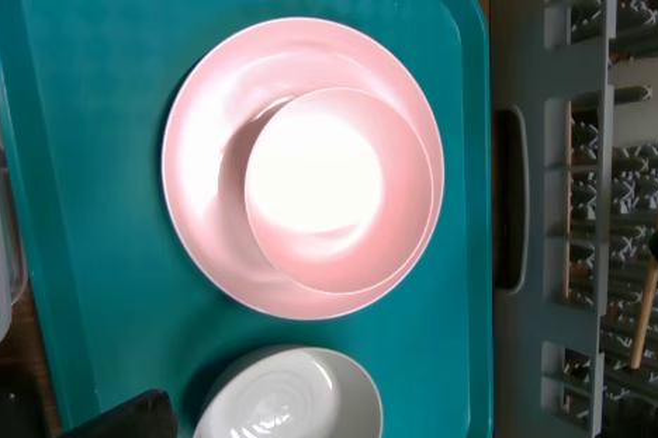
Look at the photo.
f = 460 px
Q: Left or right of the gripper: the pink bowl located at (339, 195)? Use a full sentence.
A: The lateral correction needed for the pink bowl located at (339, 195) is to the left.
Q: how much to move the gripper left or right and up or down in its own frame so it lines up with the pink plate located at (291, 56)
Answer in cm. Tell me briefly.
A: Go 6.4 cm left and 5.8 cm up.
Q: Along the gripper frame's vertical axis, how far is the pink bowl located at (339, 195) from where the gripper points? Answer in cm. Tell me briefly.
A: Go 2.9 cm down.
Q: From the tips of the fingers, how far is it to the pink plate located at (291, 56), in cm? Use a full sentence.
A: From the end effector fingertips to the pink plate located at (291, 56) it is 24.9 cm.
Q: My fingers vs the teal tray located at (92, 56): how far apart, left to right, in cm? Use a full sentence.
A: Measured sideways from the fingers, the position of the teal tray located at (92, 56) is 15.8 cm left.
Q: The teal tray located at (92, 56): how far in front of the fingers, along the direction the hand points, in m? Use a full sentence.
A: Along where the gripper points, the separation between its tips and the teal tray located at (92, 56) is 0.187 m.
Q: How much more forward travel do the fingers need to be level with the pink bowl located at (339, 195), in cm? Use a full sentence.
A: Projected onto the approach axis, the distance from the fingertips to the pink bowl located at (339, 195) comes to 22.6 cm.
